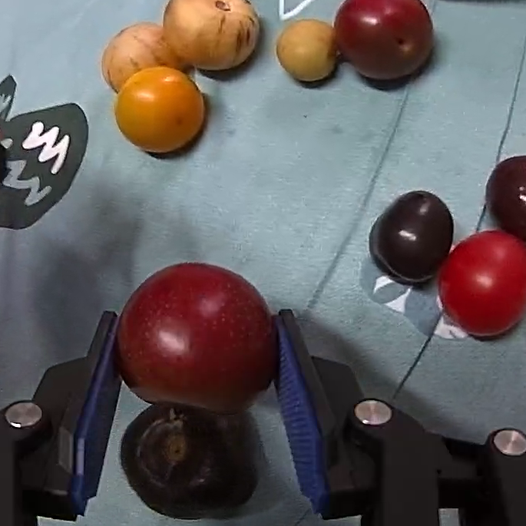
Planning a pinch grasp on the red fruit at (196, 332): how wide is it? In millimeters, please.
Approximately 37 mm

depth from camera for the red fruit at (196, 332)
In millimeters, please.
Approximately 98 mm

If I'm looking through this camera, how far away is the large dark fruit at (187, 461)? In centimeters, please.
Approximately 13.2 cm

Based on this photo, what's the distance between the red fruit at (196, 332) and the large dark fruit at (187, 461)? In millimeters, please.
Approximately 63 mm

